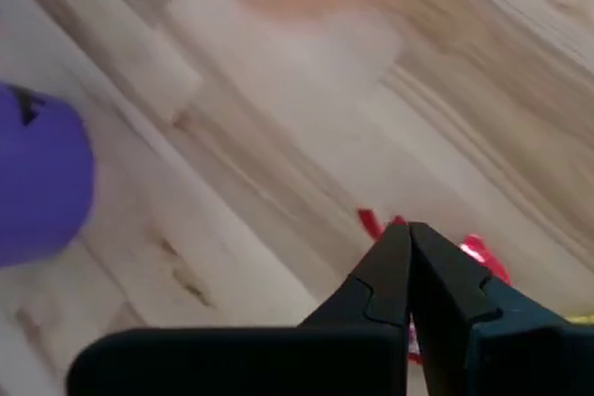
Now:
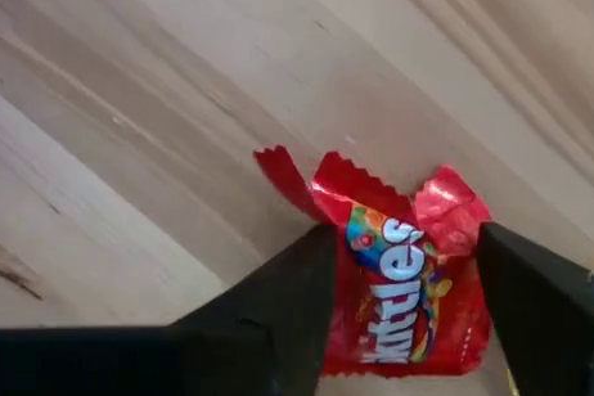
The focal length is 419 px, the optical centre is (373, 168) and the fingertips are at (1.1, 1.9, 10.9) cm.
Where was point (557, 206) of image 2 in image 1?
[538, 259]
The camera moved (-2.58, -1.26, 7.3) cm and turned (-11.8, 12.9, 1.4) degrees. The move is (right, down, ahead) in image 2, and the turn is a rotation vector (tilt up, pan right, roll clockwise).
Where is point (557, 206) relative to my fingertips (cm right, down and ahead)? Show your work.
In image 1: (538, 259)
Lens distortion: small
Corrected for the turn = (538, 259) rotated by (11.8, -12.9, -1.4) degrees = (435, 166)
Disparity in x = 435 - 557 = -122 px
Pixels from centre = 435 - 373 = 62 px
Depth = (focal length × move right - pixels from centre × move ahead) / disparity = (419 × (-2.58) - 62 × 7.3) / (-122) = (-1081.02 - 452.6) / (-122) = -1533.62 / (-122) = 12.6 cm
Right of the camera = (x - centre x) × depth / focal length = (557 - 373) × 12.6 / 419 = 5.5 cm
Down from the camera = (y - centre y) × depth / focal length = (206 - 168) × 12.6 / 419 = 1.1 cm
From the fingertips = (right, down, depth) - fingertips = (5.5, 1.1, 12.6) - (1.1, 1.9, 10.9) = (4.4, -0.8, 1.7) cm
Between the fingers? no
